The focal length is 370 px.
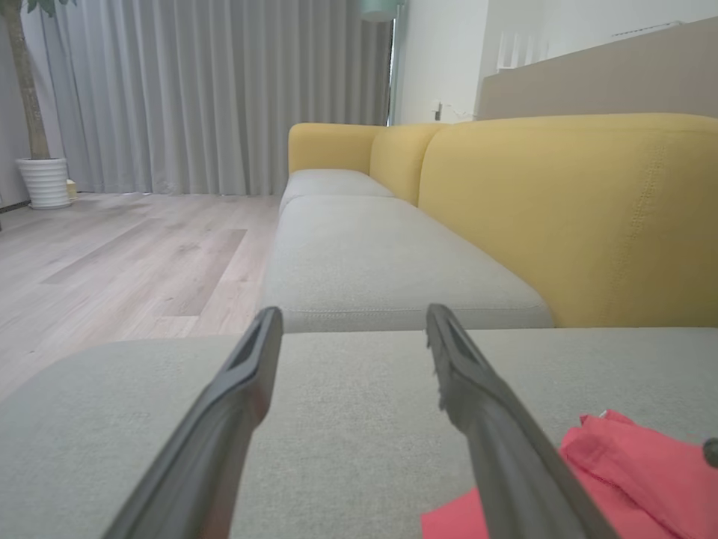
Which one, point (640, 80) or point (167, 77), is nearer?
point (640, 80)

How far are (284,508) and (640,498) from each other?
0.222m

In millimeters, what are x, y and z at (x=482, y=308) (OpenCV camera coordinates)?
(223, 72, 663)

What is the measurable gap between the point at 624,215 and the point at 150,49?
396.1 cm

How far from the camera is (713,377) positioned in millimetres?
396

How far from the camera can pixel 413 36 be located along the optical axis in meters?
2.859

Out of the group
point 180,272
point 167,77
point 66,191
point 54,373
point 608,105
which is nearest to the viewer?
point 54,373

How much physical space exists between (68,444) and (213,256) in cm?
171.8

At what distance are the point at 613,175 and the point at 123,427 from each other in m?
0.785

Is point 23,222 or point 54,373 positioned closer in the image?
point 54,373

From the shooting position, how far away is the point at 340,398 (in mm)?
341

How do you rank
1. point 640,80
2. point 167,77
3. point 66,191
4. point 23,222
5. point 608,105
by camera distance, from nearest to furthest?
point 640,80 → point 608,105 → point 23,222 → point 66,191 → point 167,77

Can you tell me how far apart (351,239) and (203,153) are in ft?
10.507

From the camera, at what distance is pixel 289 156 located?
287.8 centimetres

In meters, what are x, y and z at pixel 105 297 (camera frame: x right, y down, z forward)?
(-0.984, 0.108, 1.375)

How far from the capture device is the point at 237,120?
11.460ft

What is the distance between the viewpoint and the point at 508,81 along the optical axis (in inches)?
60.53

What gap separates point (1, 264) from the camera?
1.638 m

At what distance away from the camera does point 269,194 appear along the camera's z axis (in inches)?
147.98

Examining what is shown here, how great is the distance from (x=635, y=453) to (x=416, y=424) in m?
0.155

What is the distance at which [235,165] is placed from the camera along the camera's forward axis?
360.6 cm

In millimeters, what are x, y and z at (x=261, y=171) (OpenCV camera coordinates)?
(-980, -987, 3685)
